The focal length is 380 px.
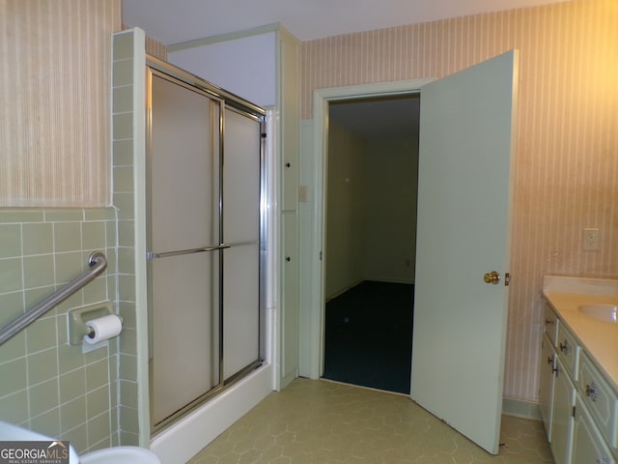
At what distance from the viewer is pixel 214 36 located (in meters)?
2.69

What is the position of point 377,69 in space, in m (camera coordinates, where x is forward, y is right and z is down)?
(2.60, 0.46, -1.10)

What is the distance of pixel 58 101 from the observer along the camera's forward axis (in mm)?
1383

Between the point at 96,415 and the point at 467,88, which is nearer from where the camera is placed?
the point at 96,415

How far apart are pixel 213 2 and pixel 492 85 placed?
1634mm

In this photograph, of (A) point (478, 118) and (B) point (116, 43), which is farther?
(A) point (478, 118)

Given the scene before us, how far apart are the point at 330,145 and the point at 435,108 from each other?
330 cm

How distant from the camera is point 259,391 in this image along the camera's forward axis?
8.34 ft

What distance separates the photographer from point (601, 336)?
1.49 metres

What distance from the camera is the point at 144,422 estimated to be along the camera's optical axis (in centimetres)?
164

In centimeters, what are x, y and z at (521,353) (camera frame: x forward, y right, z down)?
(237, 131, 75)

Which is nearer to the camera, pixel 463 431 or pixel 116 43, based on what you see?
pixel 116 43

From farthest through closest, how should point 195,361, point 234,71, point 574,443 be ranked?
1. point 234,71
2. point 195,361
3. point 574,443

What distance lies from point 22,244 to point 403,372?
8.77ft

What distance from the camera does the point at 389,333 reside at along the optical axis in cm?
402

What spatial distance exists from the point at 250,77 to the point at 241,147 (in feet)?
1.92

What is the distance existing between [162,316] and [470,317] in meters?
1.63

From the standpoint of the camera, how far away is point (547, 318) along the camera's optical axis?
2160 millimetres

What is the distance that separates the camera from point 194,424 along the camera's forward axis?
196 centimetres

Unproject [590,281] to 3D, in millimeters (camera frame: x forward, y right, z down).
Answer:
(2184, 1598, 282)

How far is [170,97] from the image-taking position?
5.90 ft

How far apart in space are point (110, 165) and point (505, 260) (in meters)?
1.90

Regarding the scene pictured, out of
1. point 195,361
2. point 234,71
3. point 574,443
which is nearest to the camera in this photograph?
point 574,443
